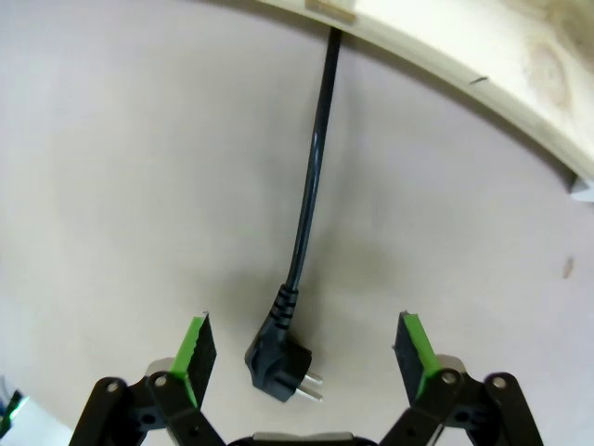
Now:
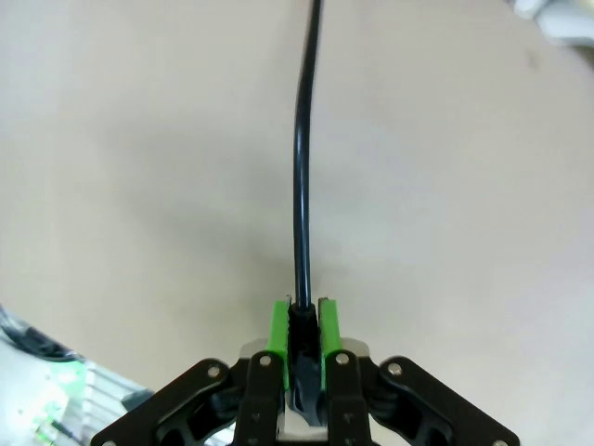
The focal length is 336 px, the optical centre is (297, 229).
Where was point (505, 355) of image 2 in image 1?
out of view
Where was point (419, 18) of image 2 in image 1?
[441, 254]
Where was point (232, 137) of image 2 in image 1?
[236, 371]
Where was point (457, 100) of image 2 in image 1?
[459, 340]
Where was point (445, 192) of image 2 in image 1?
hidden
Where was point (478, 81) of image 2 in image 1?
[490, 316]
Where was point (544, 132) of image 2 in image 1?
[549, 345]
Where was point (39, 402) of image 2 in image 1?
out of view
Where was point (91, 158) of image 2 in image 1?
[116, 358]
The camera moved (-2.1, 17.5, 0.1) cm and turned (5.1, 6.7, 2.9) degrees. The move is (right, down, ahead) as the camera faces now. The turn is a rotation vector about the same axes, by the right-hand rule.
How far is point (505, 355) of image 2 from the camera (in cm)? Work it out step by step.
Same point in image 1: out of view, so can't triangulate
Depth ≈ 23.3 cm
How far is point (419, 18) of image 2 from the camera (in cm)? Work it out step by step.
Same point in image 1: (441, 254)
Lens distortion: too large to triangulate
Depth ≈ 19.1 cm
